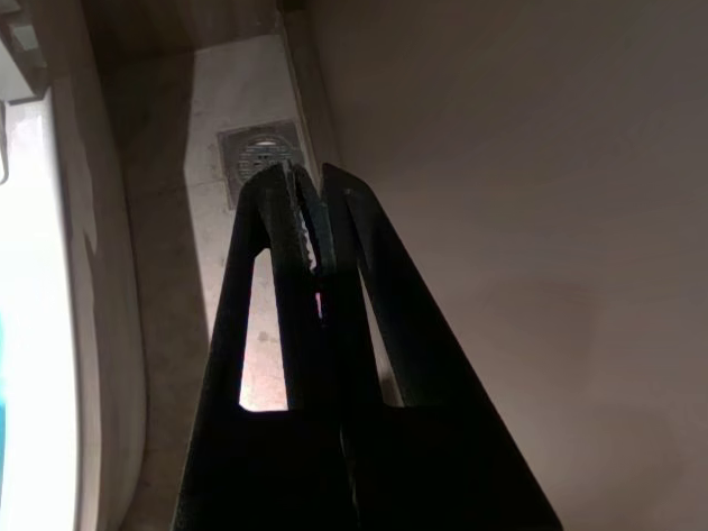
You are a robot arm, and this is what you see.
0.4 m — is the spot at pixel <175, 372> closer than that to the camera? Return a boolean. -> False
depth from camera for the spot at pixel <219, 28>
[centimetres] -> 91.5 cm
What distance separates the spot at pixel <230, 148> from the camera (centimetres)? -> 91.8 cm
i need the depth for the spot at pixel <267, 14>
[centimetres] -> 90.9 cm
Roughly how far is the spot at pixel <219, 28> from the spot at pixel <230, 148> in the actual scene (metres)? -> 0.161 m
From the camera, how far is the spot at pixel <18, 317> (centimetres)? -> 42.5 cm
